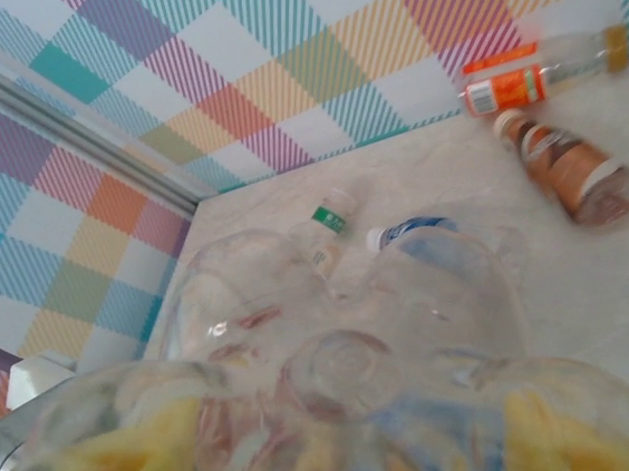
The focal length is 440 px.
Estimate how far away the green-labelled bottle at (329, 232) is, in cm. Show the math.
Physical size ≈ 9.1 cm
Opposite edges: (306, 256), (356, 206)
Apparent size = sqrt((356 - 306)^2 + (256 - 206)^2) = 71 px
Distance = focal length * physical size / apparent size = 440 * 9.1 / 71 = 56.4 cm
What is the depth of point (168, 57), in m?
0.570
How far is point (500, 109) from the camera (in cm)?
47.0
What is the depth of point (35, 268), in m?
0.688
